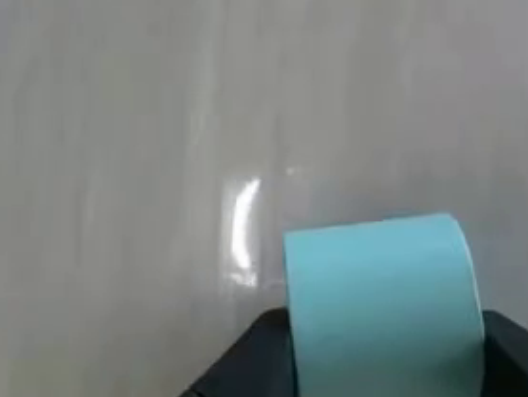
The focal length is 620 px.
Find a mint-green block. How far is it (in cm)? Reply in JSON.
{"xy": [384, 294], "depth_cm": 9.7}
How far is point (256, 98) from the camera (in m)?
0.122
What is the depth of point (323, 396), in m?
0.097
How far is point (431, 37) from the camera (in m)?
0.122
